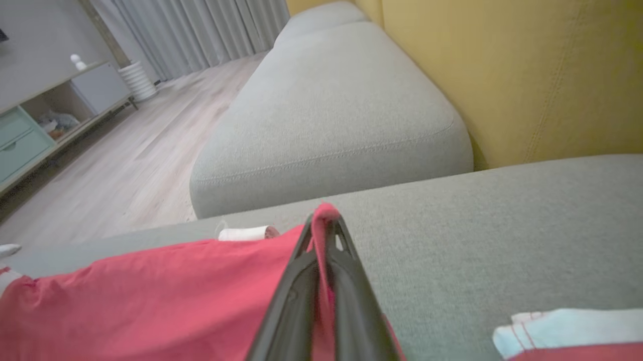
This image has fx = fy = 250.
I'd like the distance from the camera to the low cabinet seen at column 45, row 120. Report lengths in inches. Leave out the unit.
73
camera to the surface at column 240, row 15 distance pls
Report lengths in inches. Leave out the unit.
112
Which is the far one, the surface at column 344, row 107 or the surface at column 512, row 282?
surface at column 344, row 107
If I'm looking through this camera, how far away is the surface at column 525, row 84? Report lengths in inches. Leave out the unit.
13
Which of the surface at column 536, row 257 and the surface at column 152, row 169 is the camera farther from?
surface at column 152, row 169
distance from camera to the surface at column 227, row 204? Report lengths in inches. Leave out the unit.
19
